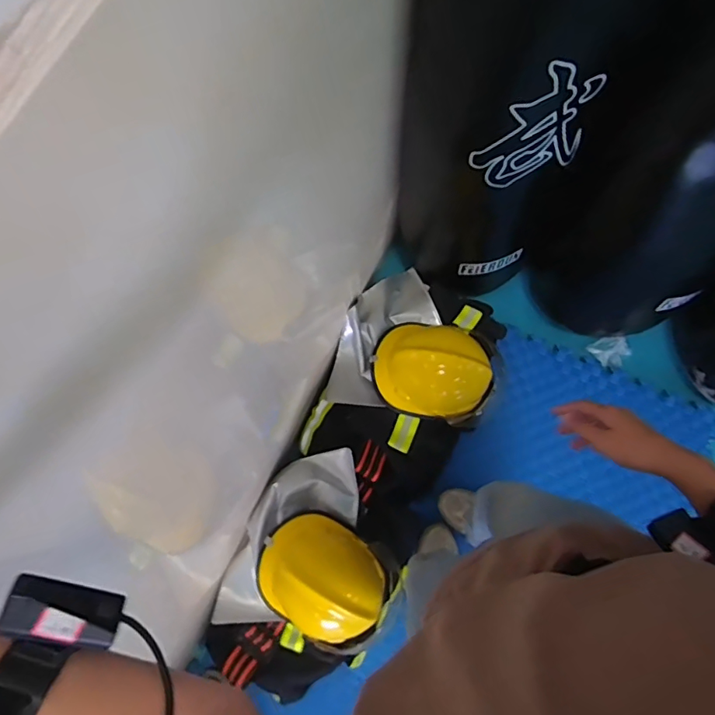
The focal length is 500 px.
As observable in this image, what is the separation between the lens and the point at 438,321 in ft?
4.406

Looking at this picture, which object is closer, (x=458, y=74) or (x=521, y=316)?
(x=458, y=74)

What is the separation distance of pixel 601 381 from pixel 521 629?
1230 millimetres

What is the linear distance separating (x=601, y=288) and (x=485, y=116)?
0.788 meters

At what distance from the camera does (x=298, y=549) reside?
1096 millimetres

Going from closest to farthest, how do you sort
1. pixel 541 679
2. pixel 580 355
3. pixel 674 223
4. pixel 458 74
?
pixel 541 679 < pixel 458 74 < pixel 674 223 < pixel 580 355

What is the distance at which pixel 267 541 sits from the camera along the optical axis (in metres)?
1.175

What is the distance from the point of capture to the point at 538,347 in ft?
4.704

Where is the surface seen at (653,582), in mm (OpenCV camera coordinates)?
(190, 144, 321)

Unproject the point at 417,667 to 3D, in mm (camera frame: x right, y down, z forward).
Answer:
(45, 234, 378)

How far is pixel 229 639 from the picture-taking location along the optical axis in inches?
47.02

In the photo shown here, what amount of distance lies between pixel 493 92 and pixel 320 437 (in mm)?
881

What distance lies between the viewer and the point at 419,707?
1.097 feet

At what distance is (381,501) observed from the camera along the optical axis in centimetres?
124.2

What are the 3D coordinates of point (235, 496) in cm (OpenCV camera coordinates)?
(-29.6, 33.6, 121.3)

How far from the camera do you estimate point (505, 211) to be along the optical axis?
1170 millimetres

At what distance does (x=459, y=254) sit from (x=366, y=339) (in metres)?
0.332

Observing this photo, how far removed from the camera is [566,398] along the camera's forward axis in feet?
4.486

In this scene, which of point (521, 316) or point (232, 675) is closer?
point (232, 675)

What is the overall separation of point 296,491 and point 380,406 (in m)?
0.295

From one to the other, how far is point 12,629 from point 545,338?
1.384 metres

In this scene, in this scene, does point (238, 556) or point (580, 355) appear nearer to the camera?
point (238, 556)

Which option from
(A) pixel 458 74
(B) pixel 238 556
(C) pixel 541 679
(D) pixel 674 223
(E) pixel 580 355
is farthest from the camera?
(E) pixel 580 355
